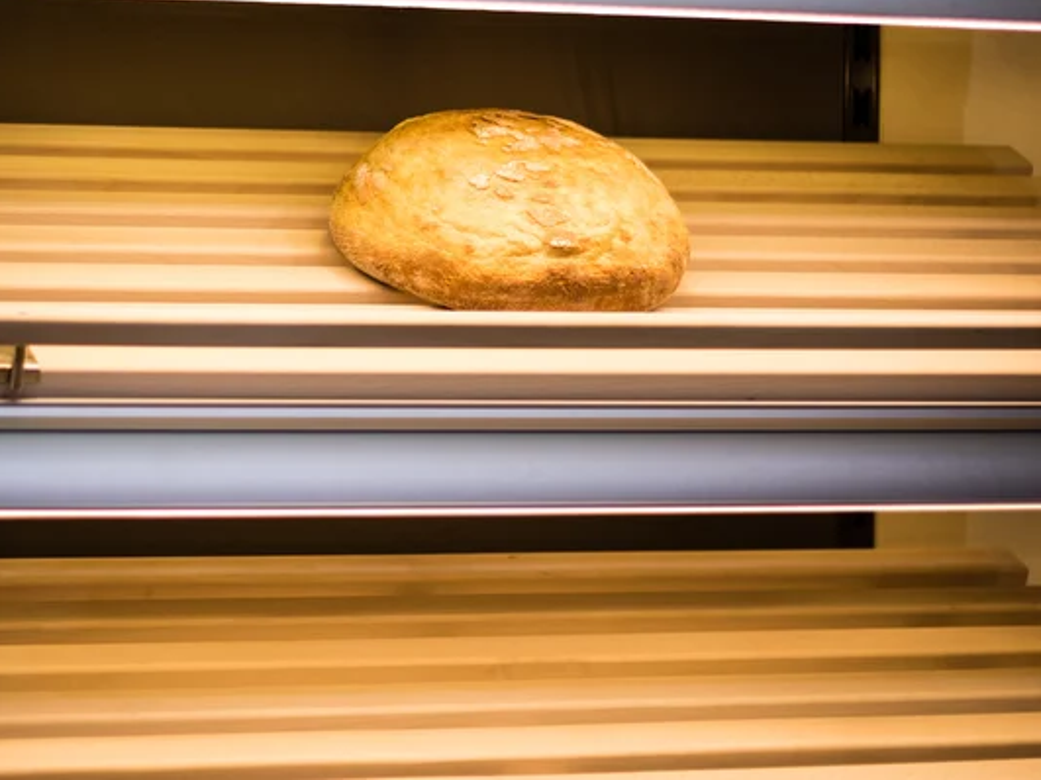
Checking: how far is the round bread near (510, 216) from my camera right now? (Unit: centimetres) 136.2
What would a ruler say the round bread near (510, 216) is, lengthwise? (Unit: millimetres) 260
